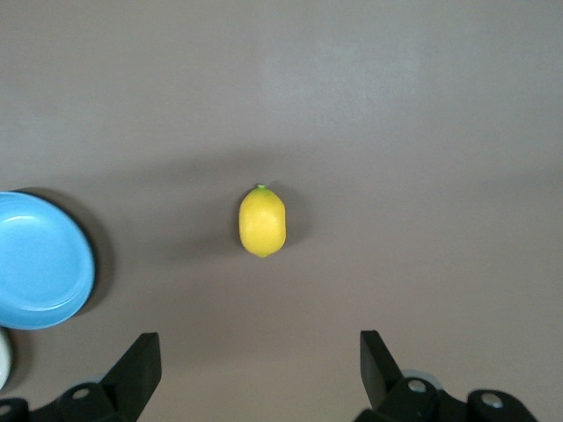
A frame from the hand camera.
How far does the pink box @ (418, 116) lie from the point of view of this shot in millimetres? no pink box visible
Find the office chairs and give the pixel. not found
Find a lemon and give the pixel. (262, 221)
